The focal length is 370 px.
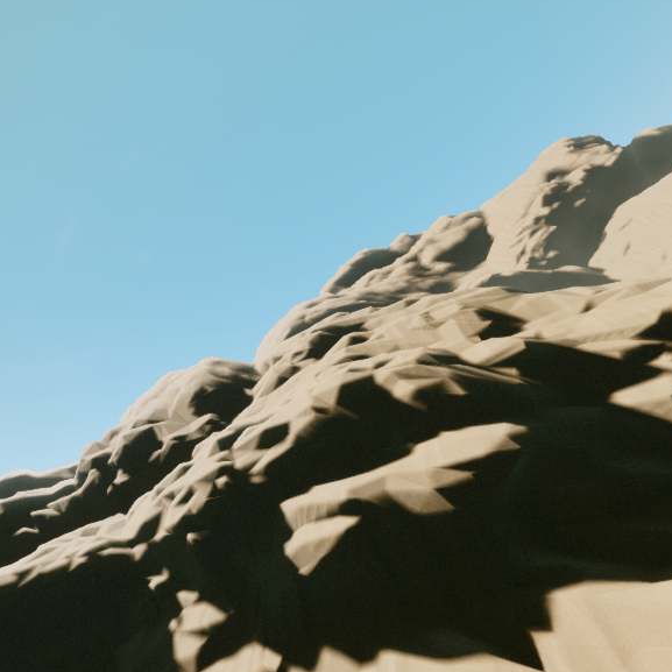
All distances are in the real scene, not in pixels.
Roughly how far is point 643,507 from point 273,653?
756cm

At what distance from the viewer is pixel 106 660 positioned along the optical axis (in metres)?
9.86

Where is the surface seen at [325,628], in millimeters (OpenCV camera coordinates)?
(-212, 5832, 7557)

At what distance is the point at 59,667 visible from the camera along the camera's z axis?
981cm

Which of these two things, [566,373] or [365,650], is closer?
[365,650]

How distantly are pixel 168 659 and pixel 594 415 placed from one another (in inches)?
433

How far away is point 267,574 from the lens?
891cm

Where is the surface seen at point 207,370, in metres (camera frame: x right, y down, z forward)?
(-7.59, 2.07, 22.06)

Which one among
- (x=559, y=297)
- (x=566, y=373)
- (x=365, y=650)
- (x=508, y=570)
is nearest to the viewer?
(x=508, y=570)

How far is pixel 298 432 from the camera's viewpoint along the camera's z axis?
10183 mm

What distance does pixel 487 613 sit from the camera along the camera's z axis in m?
6.18

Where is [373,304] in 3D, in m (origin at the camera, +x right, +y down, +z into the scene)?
(6.60, -5.59, 66.12)

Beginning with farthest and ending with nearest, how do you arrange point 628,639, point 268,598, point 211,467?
point 211,467 > point 268,598 > point 628,639

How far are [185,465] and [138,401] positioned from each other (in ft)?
47.3

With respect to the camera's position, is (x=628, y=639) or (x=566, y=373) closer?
(x=628, y=639)

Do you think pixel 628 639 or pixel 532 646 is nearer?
pixel 628 639

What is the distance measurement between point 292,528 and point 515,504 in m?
4.82

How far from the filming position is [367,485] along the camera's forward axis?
8035mm

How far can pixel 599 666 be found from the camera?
4.83 metres

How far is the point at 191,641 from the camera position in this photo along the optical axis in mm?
8667

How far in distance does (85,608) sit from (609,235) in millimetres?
69044

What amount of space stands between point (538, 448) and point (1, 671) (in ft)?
46.4

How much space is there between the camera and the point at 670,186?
161 ft
